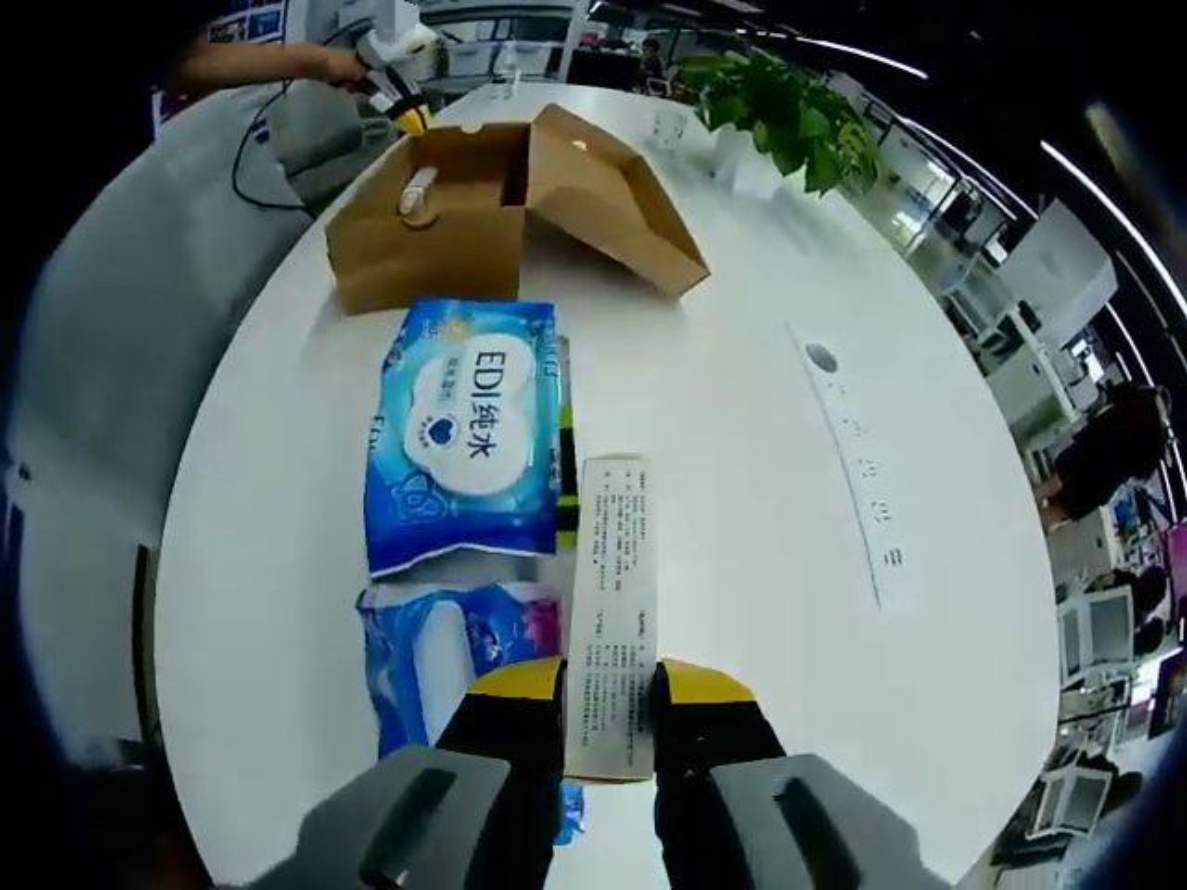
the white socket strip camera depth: 30.0 centimetres
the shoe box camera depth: 22.2 centimetres
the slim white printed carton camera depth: 11.6 centimetres
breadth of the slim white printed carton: 2.6 centimetres
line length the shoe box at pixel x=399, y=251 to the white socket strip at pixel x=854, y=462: 40.8 centimetres
